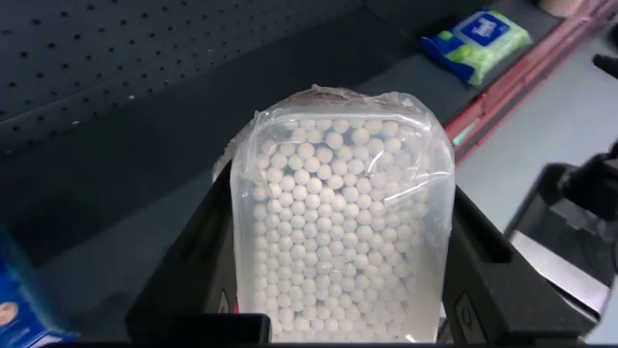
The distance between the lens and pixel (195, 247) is 3 in.
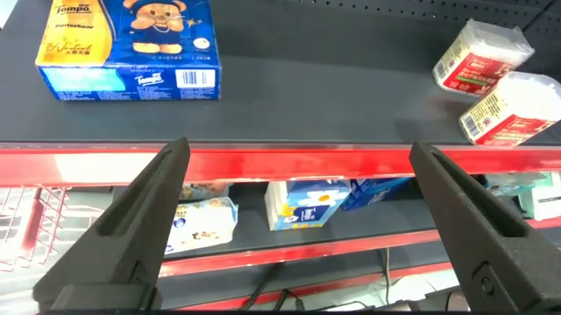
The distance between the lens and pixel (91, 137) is 11 in.
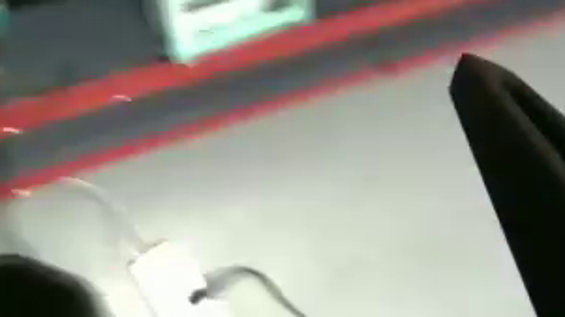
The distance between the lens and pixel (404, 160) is 50 in.
